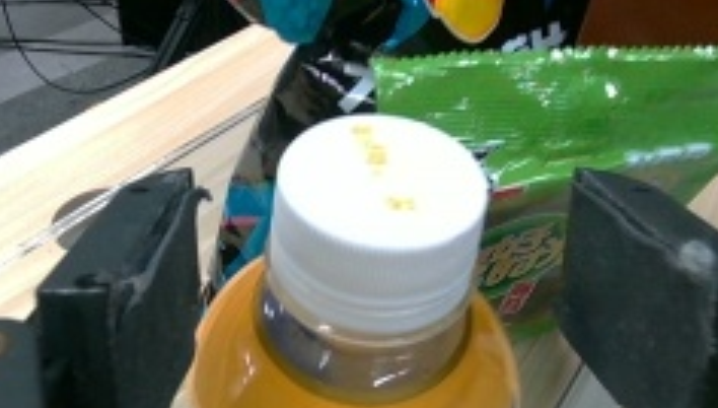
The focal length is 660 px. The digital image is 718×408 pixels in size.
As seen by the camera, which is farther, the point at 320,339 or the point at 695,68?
the point at 695,68

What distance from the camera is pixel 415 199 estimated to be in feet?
0.27

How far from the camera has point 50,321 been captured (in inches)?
2.70

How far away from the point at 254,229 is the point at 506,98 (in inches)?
4.66

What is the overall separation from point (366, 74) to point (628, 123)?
0.243 feet

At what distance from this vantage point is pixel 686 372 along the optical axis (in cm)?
7.6

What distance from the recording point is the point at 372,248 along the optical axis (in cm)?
8.2

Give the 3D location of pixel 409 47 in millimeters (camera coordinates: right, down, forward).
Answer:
(14, -45, 189)

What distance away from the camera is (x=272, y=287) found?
0.273ft

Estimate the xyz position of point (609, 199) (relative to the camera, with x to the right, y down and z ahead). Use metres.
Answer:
(0.034, -0.001, 0.091)

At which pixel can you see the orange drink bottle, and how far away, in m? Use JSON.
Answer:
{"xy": [354, 385], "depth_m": 0.097}

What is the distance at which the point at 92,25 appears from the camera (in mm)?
1805

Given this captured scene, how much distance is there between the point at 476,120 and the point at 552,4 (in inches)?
4.20

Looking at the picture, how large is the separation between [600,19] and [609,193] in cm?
14.6

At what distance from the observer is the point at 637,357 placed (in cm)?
8.5

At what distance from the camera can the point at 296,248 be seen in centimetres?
8.8

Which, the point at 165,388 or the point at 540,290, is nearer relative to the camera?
the point at 165,388
